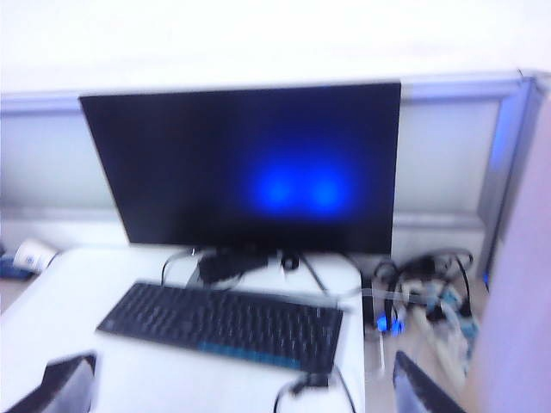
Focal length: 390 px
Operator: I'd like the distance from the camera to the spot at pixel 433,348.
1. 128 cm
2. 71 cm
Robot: 2
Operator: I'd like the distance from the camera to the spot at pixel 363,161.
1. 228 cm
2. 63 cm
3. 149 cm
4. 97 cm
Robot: 2
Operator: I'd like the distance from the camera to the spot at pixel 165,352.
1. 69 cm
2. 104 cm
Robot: 1
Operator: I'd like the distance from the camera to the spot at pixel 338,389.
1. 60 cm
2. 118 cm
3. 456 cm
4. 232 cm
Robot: 1
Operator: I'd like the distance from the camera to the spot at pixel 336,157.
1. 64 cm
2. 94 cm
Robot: 1
